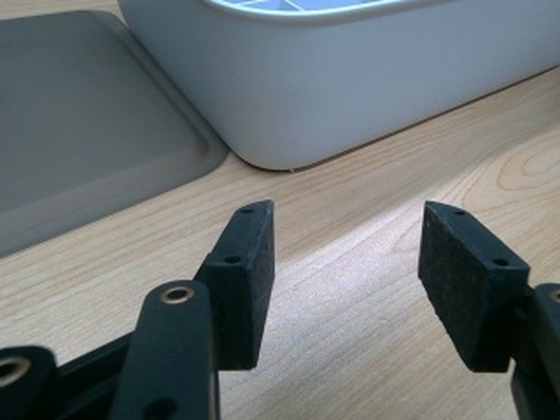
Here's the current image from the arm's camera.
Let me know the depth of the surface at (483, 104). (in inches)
9.5

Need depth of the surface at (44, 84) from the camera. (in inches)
9.7

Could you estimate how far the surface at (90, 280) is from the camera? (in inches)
5.9

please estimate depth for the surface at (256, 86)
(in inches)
6.1

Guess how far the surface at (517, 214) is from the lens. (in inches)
6.9

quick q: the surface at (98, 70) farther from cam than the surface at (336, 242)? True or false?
True

